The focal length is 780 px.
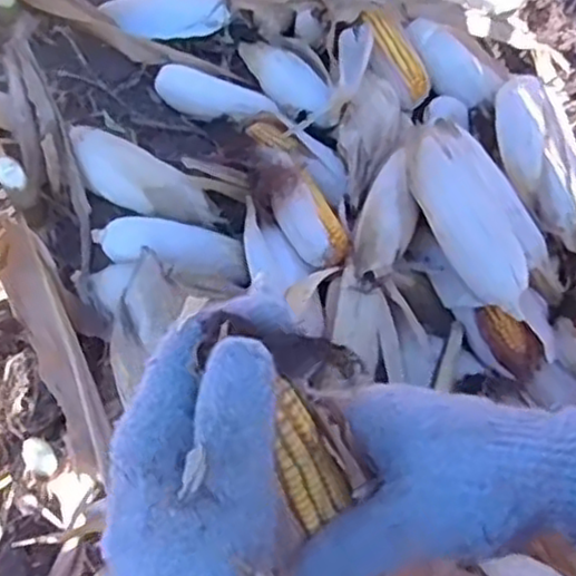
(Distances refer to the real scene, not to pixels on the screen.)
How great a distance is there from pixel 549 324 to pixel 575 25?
1.507 feet

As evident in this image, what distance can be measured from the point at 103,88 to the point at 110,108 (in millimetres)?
29

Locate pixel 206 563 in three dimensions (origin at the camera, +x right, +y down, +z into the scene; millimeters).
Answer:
(-30, 102, 286)

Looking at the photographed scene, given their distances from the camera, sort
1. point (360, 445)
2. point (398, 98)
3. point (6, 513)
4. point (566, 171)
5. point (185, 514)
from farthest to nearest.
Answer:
point (398, 98), point (566, 171), point (6, 513), point (360, 445), point (185, 514)

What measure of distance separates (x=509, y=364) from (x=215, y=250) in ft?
1.095

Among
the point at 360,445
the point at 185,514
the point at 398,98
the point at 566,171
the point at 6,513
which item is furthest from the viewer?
the point at 398,98

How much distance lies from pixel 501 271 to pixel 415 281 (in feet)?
0.365

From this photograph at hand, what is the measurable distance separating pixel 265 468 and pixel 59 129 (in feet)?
2.226

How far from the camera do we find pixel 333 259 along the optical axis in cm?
82.0

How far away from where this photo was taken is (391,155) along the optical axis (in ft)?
2.893

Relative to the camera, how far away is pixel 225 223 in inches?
35.64

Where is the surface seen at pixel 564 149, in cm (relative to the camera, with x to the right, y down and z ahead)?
(30.1, -15.1, 87.0)

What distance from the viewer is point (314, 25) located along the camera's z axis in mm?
1025

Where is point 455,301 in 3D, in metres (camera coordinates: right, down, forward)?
(0.176, 0.014, 0.831)

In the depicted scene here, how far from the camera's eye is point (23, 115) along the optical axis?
2.848 feet

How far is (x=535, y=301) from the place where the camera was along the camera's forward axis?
2.646 ft

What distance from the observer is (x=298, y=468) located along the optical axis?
0.330 m

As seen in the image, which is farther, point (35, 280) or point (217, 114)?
point (217, 114)

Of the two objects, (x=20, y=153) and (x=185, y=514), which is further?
(x=20, y=153)

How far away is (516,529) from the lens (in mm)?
336

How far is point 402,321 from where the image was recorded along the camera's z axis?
2.719 ft

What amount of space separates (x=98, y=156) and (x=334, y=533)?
0.652 metres

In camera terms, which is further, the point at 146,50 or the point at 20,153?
the point at 146,50
